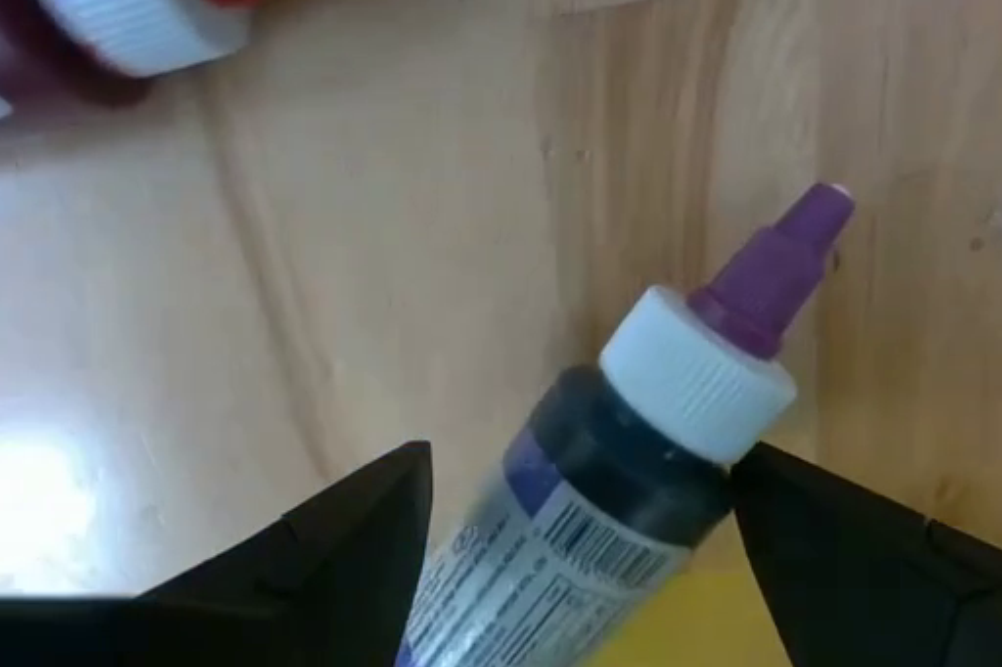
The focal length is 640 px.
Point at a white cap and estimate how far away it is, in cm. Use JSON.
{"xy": [709, 394], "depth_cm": 8.2}
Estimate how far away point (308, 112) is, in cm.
10.2
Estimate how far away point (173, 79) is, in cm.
10.1
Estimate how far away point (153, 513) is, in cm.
13.4
